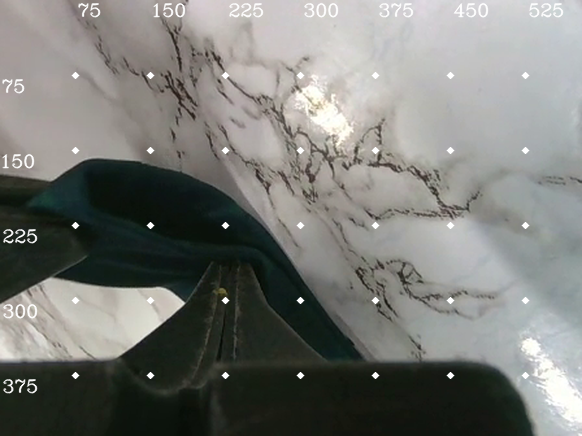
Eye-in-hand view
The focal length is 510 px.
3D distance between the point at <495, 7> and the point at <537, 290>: 2.6 inches.
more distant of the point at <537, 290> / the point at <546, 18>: The point at <537, 290>.
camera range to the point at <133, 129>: 6.0 inches.
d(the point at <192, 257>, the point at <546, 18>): 3.9 inches.
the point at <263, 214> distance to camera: 5.8 inches.
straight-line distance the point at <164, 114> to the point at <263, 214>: 1.6 inches.
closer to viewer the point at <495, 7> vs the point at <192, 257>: The point at <495, 7>.
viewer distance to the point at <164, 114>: 5.8 inches.
